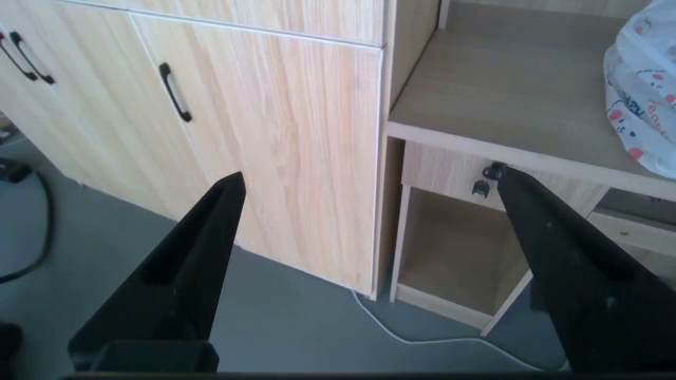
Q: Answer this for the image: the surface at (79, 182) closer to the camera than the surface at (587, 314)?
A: no
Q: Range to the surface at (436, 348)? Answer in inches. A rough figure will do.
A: about 37 inches
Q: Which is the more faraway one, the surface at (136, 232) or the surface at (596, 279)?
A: the surface at (136, 232)
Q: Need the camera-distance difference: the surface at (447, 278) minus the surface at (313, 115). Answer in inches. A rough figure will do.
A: about 16 inches
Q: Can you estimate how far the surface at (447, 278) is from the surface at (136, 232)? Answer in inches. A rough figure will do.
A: about 41 inches
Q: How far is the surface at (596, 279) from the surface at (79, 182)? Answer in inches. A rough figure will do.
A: about 63 inches
